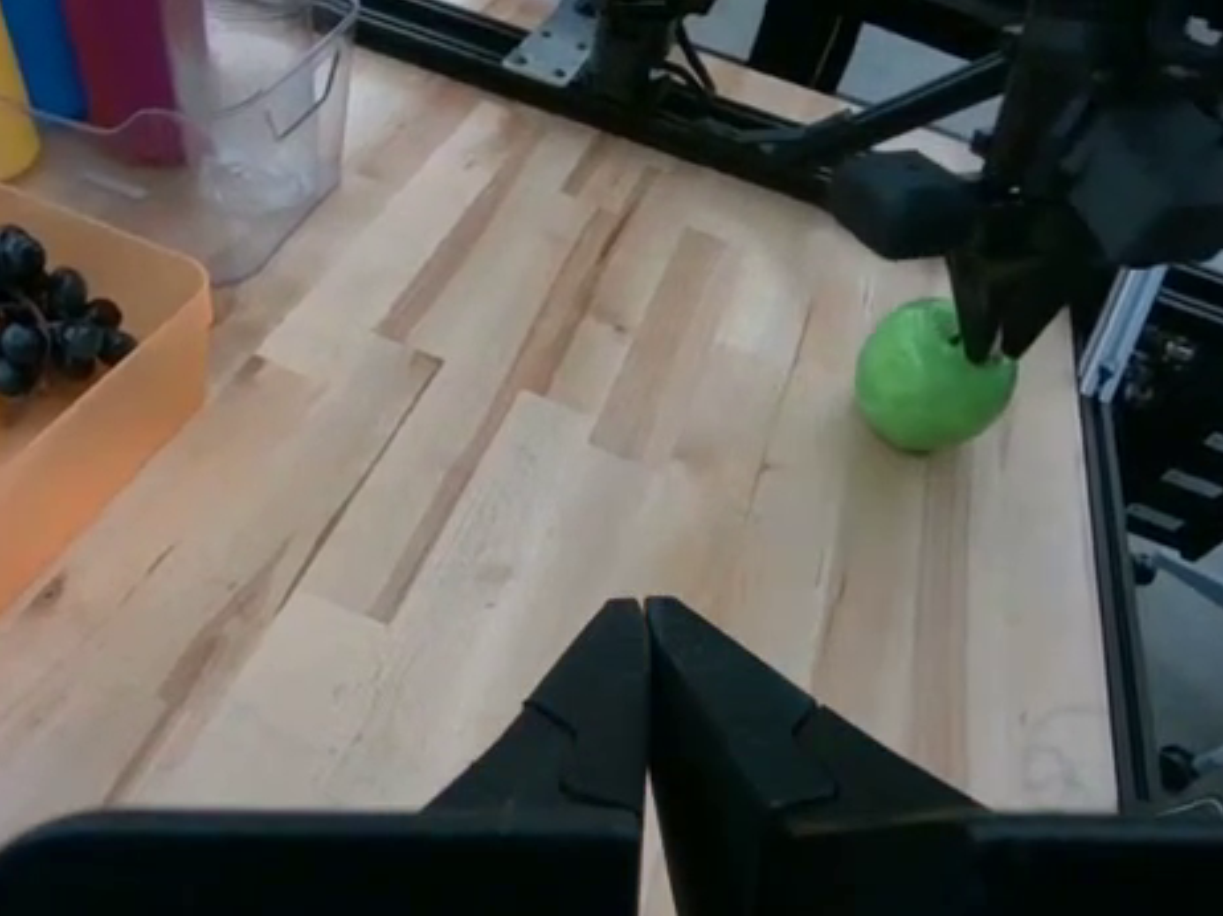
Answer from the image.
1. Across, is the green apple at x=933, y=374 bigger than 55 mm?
yep
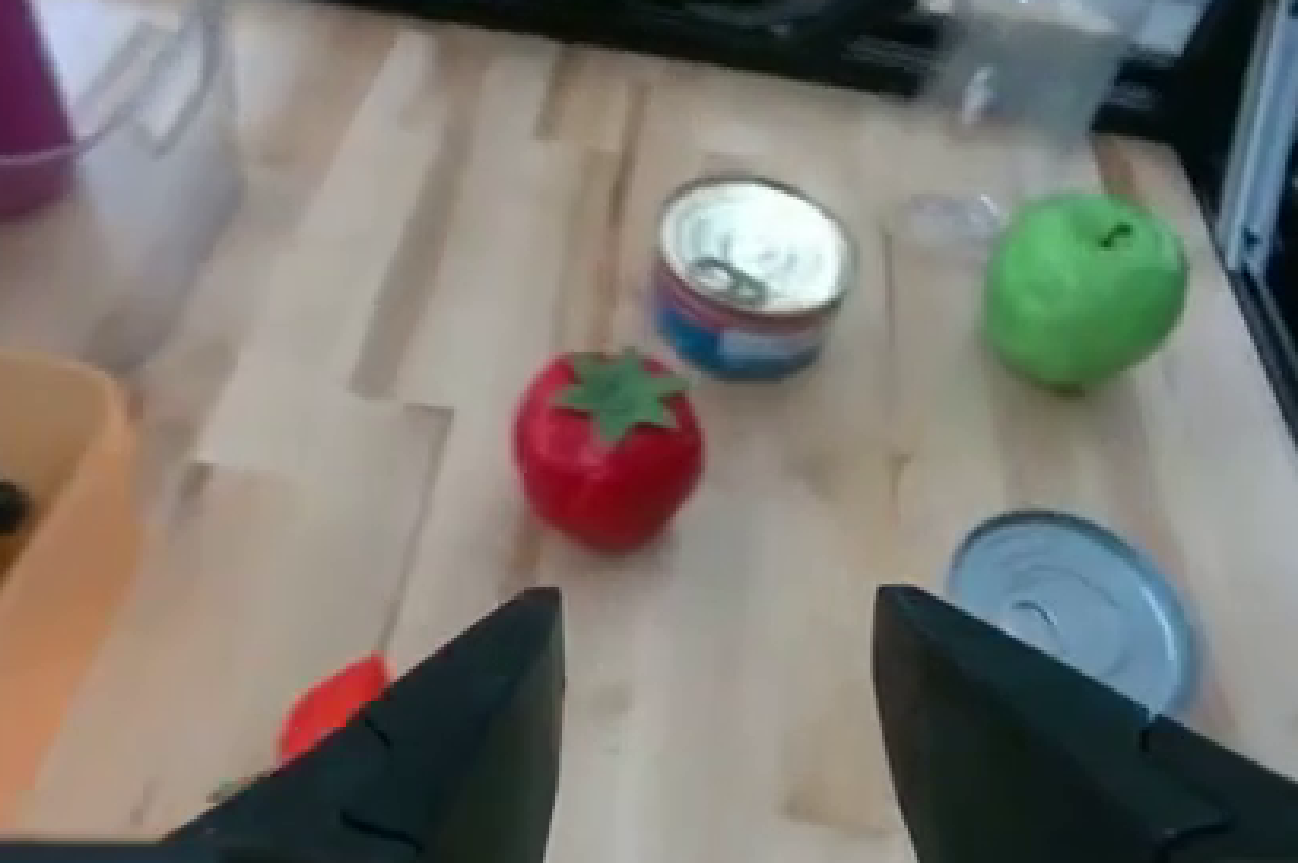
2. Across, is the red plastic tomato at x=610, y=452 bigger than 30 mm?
yep
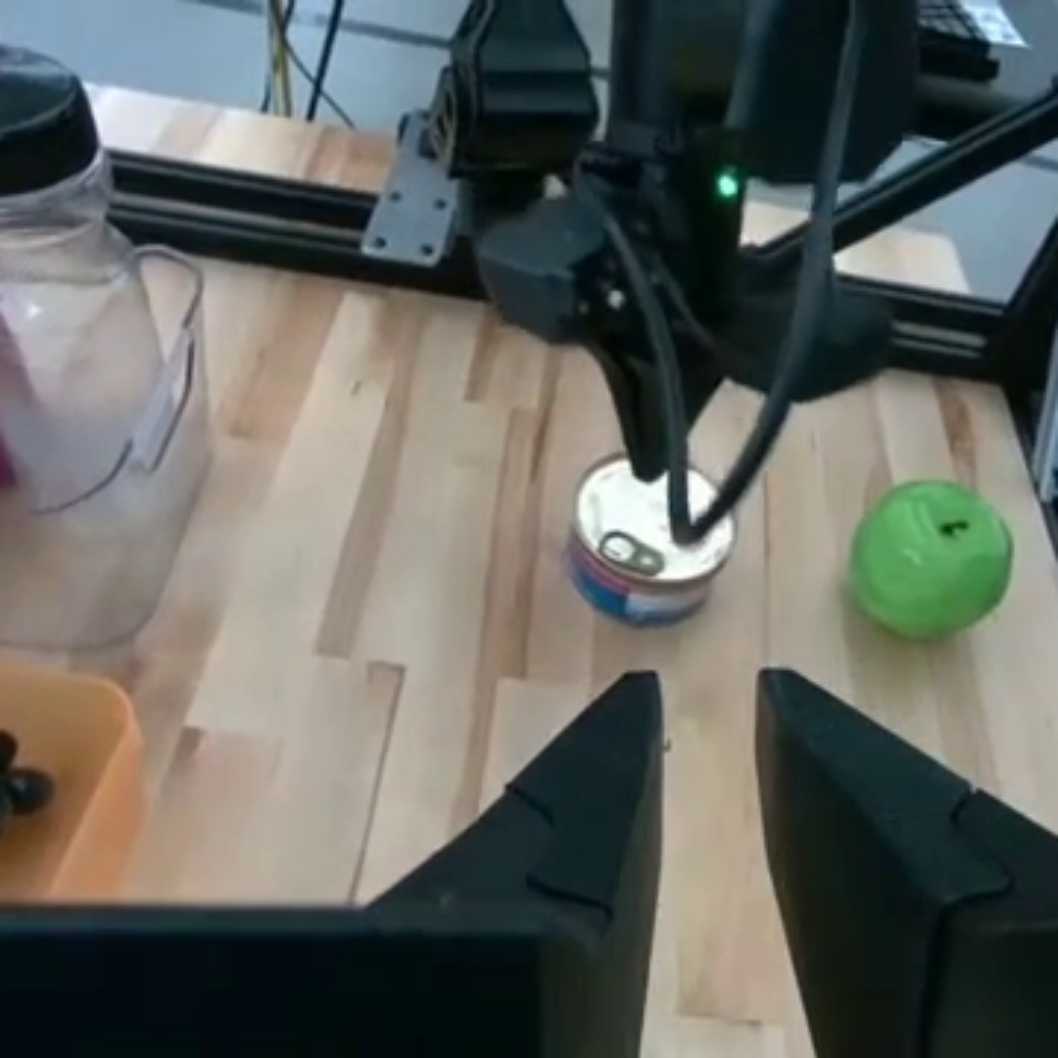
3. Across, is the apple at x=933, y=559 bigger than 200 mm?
nope
